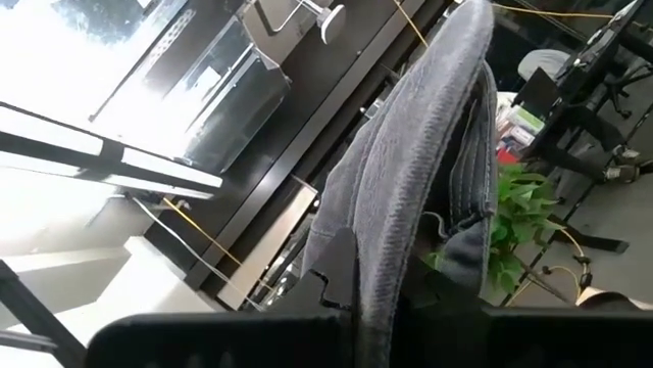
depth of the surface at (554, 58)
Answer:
272.9cm
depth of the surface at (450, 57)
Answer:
7.9cm
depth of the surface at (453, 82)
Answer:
7.4cm
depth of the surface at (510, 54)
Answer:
326.0cm
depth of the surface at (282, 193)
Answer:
304.2cm
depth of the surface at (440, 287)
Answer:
6.7cm
